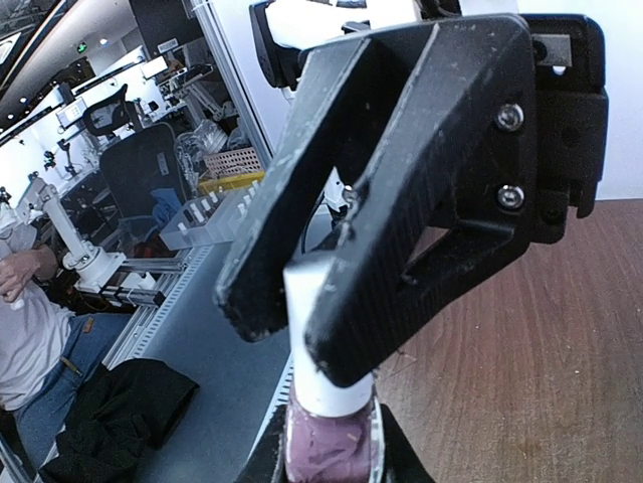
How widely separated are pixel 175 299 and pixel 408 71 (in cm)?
74.7

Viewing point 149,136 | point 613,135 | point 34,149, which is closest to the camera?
point 613,135

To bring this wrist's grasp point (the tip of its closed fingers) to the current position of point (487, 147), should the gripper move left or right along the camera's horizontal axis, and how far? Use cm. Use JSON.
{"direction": "right", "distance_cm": 3.9}

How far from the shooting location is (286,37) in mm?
327

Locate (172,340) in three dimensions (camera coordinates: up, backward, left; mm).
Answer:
(-200, -608, 304)

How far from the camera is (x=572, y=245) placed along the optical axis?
485 millimetres

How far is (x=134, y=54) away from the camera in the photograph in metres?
3.479

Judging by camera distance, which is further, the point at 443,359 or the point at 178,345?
the point at 178,345

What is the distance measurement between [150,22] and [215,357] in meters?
0.739

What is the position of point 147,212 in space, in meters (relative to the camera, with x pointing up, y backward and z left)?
(0.119, -1.385, 0.803)

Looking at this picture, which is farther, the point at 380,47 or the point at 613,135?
the point at 613,135

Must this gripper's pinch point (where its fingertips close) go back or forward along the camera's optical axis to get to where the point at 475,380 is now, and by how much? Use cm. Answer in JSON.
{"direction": "forward", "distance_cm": 29.3}

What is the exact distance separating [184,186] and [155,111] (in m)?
3.344

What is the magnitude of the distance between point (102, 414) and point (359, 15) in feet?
2.116

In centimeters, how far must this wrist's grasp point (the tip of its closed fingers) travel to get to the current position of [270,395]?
41.6

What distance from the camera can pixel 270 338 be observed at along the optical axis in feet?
1.795

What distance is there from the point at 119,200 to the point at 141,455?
1343 millimetres

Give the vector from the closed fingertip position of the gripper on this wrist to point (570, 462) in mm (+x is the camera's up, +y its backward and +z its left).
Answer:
(-195, -164, -272)

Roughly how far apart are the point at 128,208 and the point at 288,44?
4.609ft

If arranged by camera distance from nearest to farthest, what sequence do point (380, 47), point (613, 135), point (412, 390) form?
point (380, 47), point (412, 390), point (613, 135)

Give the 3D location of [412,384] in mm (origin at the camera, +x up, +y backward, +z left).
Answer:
(-191, -413, -113)

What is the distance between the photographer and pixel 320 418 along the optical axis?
6.4 cm

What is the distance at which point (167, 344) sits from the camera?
0.605 metres

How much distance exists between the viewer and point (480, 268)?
0.076m

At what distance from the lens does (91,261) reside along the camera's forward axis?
0.827 meters

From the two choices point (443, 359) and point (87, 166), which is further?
point (87, 166)

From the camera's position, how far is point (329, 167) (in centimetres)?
7.0
